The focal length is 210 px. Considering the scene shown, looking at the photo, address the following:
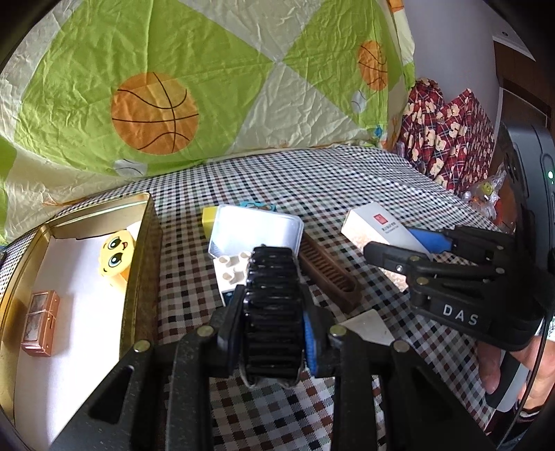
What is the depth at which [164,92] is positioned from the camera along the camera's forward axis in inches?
10.06

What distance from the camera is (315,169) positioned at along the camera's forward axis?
384 mm

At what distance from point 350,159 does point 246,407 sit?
47.8 cm

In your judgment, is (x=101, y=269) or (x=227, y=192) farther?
(x=227, y=192)

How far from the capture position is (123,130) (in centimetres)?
25.7

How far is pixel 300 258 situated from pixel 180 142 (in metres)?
0.298

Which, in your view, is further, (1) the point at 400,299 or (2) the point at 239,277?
(1) the point at 400,299

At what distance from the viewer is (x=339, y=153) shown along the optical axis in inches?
18.14

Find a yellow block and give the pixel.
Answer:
[210, 217]

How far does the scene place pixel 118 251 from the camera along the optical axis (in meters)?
0.153

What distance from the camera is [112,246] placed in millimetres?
158

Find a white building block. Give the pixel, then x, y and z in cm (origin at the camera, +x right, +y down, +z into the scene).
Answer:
(231,274), at (-2.7, 2.5, 13.9)

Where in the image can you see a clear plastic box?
(257, 231)

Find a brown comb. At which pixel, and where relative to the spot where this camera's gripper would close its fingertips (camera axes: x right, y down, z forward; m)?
(330, 276), offset (0.051, -0.001, 0.045)

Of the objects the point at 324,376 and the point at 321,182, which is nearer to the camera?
the point at 324,376

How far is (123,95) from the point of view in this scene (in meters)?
0.221

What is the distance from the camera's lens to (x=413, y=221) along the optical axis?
0.267 m

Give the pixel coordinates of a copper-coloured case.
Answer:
(40, 323)

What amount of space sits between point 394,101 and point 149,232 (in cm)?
77.5

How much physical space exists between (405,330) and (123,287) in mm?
242

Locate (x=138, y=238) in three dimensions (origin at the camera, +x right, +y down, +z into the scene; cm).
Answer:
(-10.8, 0.1, 14.8)

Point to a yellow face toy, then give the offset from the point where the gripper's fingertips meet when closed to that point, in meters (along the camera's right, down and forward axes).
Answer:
(116,257), offset (-0.134, -0.017, 0.017)

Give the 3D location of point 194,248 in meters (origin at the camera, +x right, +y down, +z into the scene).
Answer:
(-0.081, 0.012, 0.215)
